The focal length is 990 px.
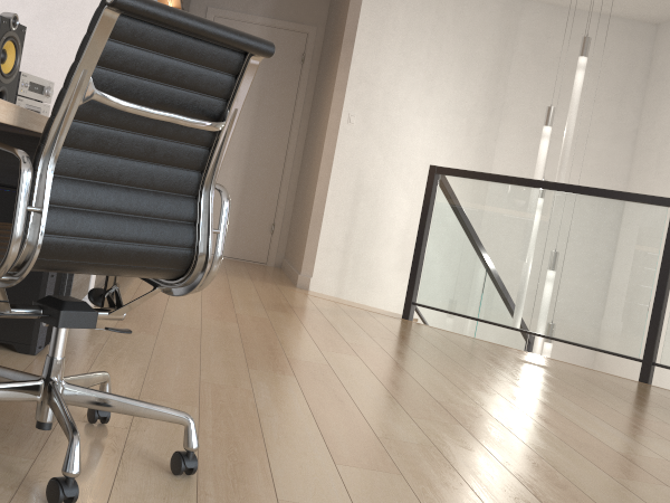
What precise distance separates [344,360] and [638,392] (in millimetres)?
1654

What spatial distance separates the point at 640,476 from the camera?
3189mm

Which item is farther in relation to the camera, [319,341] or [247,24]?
[247,24]

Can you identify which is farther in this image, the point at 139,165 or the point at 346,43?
the point at 346,43

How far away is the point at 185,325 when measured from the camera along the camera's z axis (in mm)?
4425

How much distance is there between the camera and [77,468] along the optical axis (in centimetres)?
187

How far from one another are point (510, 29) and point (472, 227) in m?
3.17

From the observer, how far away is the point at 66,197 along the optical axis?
1.94 m

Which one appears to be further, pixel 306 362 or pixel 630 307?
pixel 630 307

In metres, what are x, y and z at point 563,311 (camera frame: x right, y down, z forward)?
(1.30, 0.34, 5.84)

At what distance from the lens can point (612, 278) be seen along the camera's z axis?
18.6ft

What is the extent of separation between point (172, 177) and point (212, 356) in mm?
1753

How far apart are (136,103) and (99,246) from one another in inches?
12.0

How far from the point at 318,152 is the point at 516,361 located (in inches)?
105

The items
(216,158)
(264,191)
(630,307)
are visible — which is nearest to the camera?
(216,158)

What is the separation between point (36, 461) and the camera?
2.13 metres

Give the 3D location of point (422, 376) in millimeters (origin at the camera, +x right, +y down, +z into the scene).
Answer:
(370, 530, 4307)

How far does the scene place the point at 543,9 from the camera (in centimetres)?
886

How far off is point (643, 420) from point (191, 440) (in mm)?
2614

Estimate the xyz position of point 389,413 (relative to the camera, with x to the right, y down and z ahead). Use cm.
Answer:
(18, 54, 340)

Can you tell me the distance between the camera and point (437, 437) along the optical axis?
3.16m

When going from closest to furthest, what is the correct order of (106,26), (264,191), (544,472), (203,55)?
(106,26) → (203,55) → (544,472) → (264,191)

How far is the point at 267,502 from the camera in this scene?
2178 millimetres
